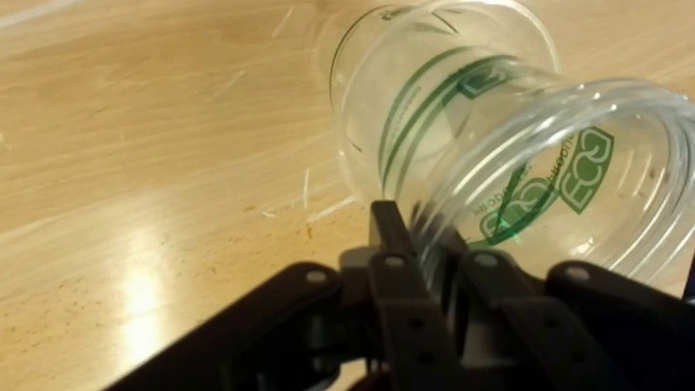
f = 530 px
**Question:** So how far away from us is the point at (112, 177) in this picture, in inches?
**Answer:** 11.4 in.

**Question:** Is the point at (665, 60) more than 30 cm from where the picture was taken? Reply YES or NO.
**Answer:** YES.

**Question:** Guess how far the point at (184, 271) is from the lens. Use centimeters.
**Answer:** 33.2 cm.

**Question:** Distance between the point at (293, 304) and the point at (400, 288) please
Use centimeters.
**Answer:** 2.3 cm.

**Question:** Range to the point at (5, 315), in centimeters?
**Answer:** 31.2 cm.

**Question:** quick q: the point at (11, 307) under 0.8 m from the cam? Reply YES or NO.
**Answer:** YES.

